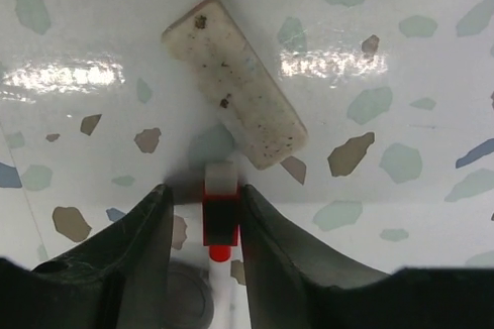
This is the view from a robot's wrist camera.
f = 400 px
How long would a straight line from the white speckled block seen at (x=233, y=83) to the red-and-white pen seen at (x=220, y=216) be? 51 mm
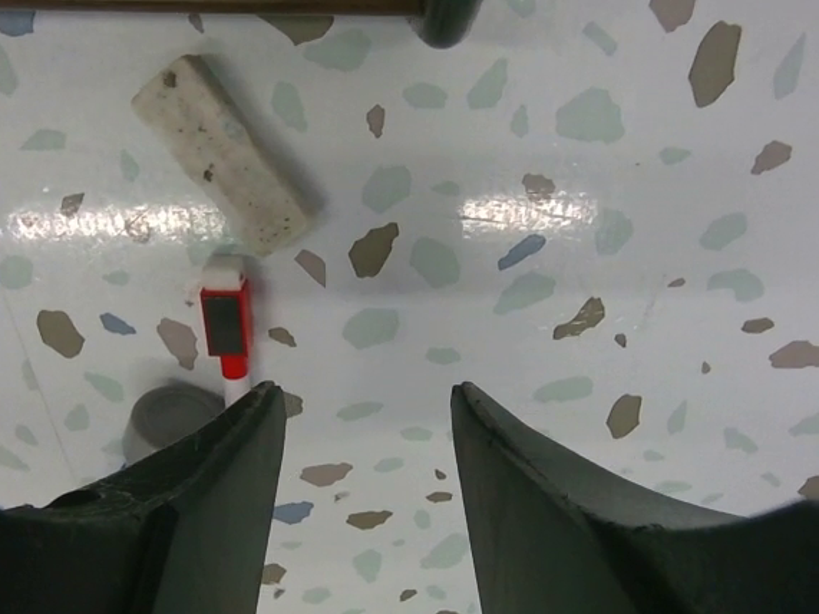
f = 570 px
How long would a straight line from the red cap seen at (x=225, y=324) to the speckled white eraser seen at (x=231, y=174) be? 48 mm
